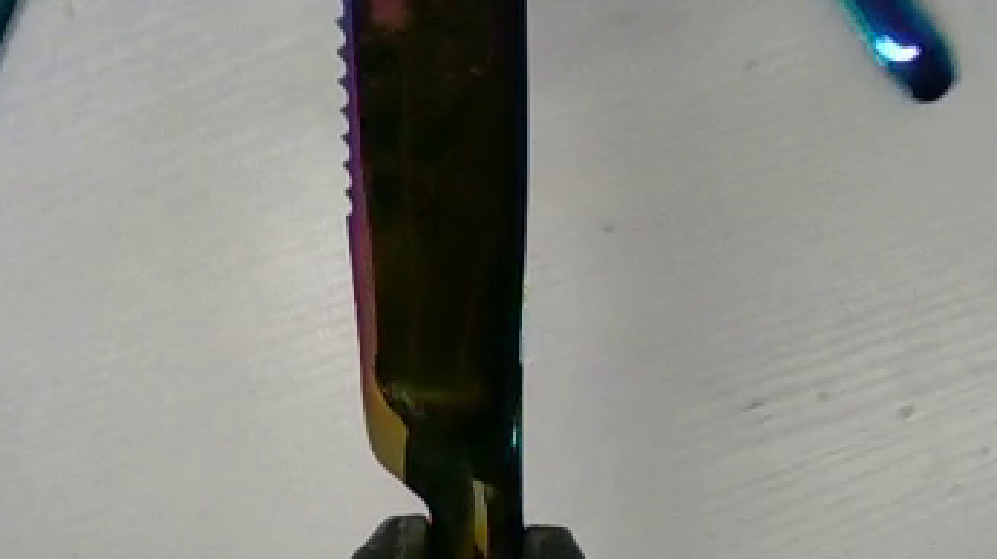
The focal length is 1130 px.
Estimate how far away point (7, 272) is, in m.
0.205
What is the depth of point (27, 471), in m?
0.226
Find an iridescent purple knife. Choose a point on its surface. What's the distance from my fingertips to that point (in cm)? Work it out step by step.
Where the fingertips would meet: pixel (480, 546), depth ≈ 14.9 cm
Iridescent purple knife: pixel (433, 56), depth ≈ 11.4 cm
Forward = object depth - fingertip depth = 11.4 - 14.9 = -3.5 cm
Right of the fingertips ≈ -0.3 cm
Down from the fingertips ≈ -5.4 cm
Straight-line distance = √(forward² + right² + down²) = √((-3.5)² + (-0.3)² + (-5.4)²) = 6.4 cm
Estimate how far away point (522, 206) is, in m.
0.126
